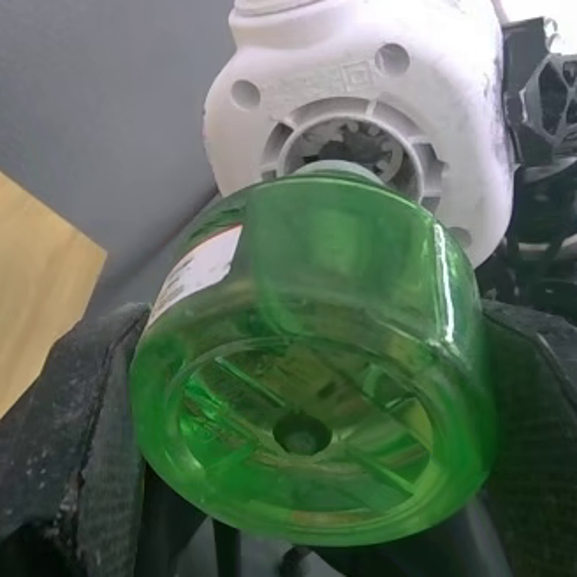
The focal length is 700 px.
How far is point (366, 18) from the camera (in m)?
0.111
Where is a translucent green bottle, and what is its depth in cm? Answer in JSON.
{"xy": [310, 384], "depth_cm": 7.9}
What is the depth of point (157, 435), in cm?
8.5
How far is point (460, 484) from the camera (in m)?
0.082
